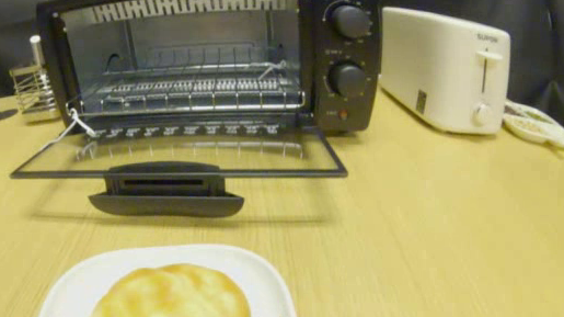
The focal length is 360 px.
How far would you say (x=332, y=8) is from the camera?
1.017ft

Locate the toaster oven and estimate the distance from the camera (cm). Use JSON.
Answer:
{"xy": [208, 57], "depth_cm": 52.3}

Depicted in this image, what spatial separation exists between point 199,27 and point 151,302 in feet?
1.564

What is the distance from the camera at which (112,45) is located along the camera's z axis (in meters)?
0.434

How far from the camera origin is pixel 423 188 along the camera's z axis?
327 millimetres

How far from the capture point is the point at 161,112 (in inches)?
13.98

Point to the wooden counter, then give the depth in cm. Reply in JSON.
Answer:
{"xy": [438, 264], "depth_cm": 23.0}

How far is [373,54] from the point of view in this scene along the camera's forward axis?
1.111ft

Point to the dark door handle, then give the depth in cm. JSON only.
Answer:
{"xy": [167, 194], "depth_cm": 24.0}

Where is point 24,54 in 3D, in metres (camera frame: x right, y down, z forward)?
(-0.507, -0.277, 0.581)

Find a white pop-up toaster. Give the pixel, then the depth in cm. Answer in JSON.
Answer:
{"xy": [447, 69], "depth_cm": 39.5}

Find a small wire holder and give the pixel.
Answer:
(35,89)

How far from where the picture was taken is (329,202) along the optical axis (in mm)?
290

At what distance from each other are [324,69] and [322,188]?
13.1 centimetres

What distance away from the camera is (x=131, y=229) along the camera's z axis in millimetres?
237

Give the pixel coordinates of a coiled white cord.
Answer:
(537, 124)

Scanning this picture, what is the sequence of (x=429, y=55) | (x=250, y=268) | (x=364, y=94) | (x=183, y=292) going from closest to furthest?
(x=183, y=292), (x=250, y=268), (x=364, y=94), (x=429, y=55)

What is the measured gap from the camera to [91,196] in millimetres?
226

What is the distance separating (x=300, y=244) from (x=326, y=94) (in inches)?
7.22

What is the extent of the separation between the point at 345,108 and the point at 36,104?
0.415 meters

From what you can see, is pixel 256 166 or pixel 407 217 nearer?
pixel 407 217

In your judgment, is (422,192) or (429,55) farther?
(429,55)

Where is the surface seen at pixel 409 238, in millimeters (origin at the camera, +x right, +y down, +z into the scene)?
(100, 63, 255)
